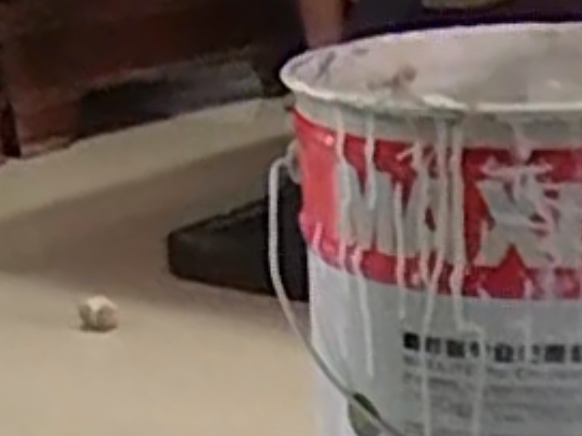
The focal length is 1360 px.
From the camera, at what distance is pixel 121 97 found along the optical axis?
2546 mm

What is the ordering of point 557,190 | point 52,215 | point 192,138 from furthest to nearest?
point 192,138, point 52,215, point 557,190

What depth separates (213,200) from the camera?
2283 millimetres

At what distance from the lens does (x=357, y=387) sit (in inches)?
29.17

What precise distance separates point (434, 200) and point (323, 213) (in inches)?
3.83

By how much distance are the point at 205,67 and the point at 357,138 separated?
6.808 feet

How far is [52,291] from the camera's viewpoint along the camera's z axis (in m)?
1.780

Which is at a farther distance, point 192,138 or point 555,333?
point 192,138

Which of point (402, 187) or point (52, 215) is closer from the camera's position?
point (402, 187)

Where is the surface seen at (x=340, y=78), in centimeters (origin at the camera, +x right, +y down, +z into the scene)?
(3.2, -8.8, 87.1)

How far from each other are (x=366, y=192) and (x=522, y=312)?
0.334ft

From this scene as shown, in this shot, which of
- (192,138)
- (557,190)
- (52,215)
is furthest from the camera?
(192,138)

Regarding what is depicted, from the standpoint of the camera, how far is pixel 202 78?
2.754 meters

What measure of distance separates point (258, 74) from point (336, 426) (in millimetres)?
2132

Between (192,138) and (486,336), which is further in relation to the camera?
(192,138)

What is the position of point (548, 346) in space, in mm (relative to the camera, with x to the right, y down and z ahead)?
(129, 64, 674)

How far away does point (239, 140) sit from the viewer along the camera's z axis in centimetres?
237.9

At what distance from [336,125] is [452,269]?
0.348ft

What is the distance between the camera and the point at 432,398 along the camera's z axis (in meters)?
0.703

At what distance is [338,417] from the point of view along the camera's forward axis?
79.0cm

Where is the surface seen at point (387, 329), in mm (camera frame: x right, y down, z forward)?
(51, 59, 716)

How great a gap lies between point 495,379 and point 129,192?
1481 mm

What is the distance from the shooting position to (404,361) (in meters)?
0.708
